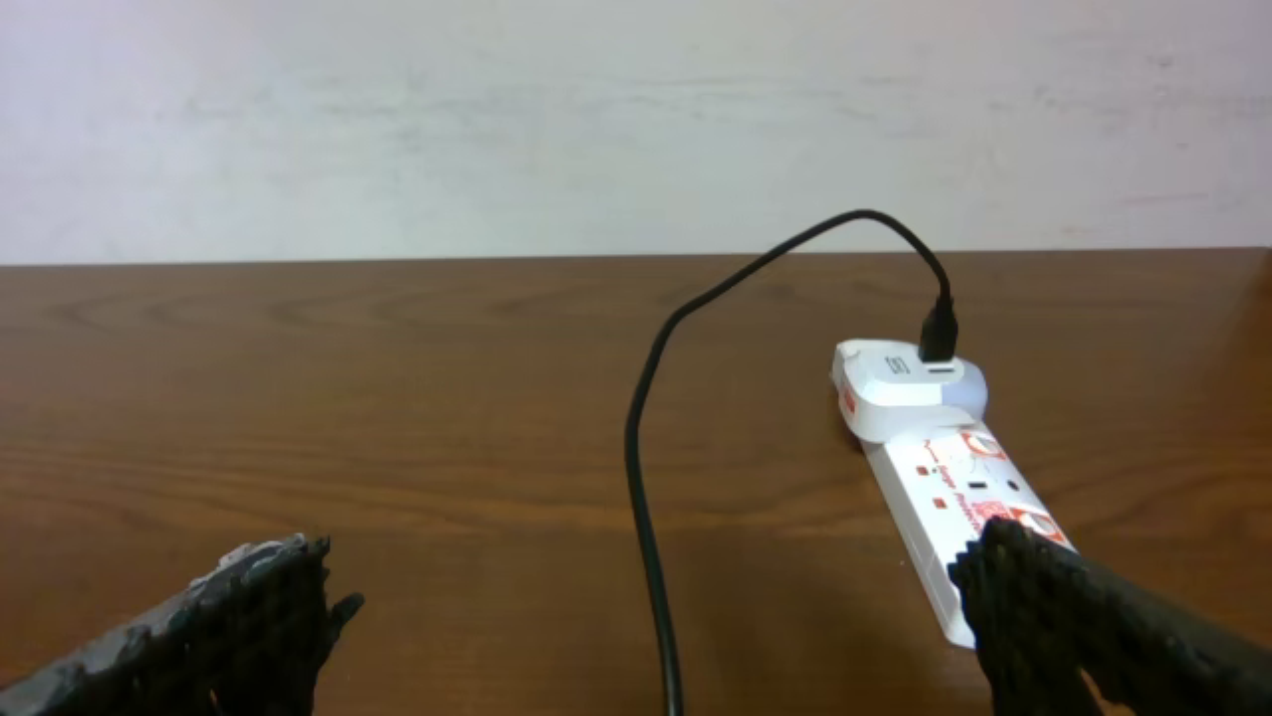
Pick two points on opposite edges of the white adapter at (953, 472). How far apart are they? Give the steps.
True size ≈ 6.5 cm
Edges: (888, 503), (1001, 450)
Apparent size = sqrt((1001 - 888)^2 + (503 - 450)^2) = 125 px
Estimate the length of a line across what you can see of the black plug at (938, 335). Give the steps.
True size ≈ 3.4 cm
Edges: (934, 360), (945, 297)
Apparent size = sqrt((945 - 934)^2 + (360 - 297)^2) = 64 px
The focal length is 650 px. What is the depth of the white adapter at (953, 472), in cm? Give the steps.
Distance from the camera = focal length * true size / apparent size = 650 * 6.5 / 125 = 33.8 cm
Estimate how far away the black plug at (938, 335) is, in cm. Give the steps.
Distance from the camera = focal length * true size / apparent size = 650 * 3.4 / 64 = 34.5 cm
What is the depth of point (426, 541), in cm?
32.0
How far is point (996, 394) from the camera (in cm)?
40.5
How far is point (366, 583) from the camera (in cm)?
30.0
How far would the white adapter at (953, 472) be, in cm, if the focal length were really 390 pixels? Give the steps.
Distance from the camera = focal length * true size / apparent size = 390 * 6.5 / 125 = 20.3 cm
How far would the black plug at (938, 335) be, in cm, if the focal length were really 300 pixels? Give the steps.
Distance from the camera = focal length * true size / apparent size = 300 * 3.4 / 64 = 15.9 cm
